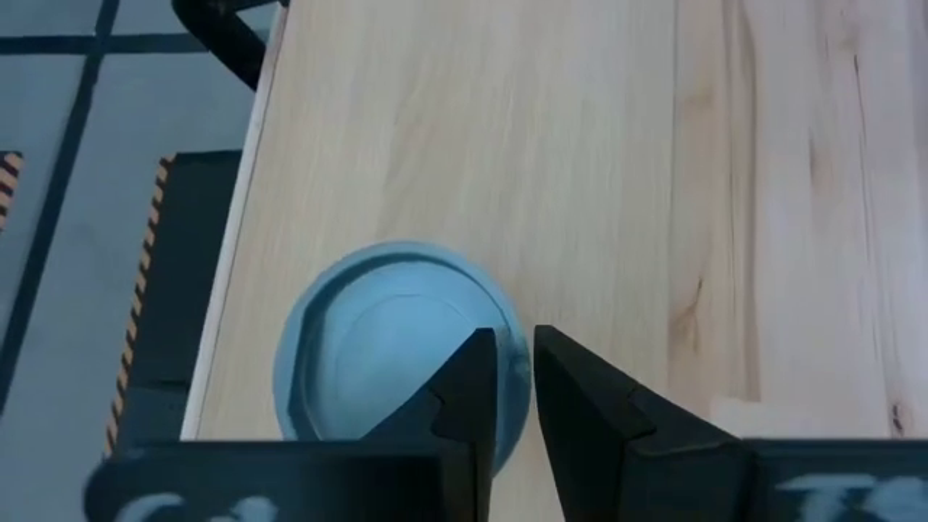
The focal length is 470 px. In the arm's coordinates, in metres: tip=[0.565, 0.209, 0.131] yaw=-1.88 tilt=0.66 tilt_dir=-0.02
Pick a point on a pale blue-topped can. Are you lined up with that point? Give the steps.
Pale blue-topped can: pixel (380, 355)
Where the gripper would land, going straight down: (511, 347)
Gap right in the image ~ -0.028 m
Gap up in the image ~ -0.003 m
Image right, in the arm's axes = (cos(yaw), sin(yaw)) = (cos(-1.88), sin(-1.88)) = (-0.304, -0.953)
Image up, in the arm's axes = (-sin(yaw), cos(yaw)) = (0.953, -0.304)
Move = gap right * image right + gap up * image up = -0.028 * (-0.304, -0.953) + (-0.003) * (0.953, -0.304) = (0.006, 0.028) m
New position = tip + move = (0.565, 0.209) + (0.006, 0.028) = (0.571, 0.237) m
Distance to move = sqrt(0.006**2 + 0.028**2) = 0.029 m
Lined up (within 0.02 m)? 0.029 >= 0.02, so no
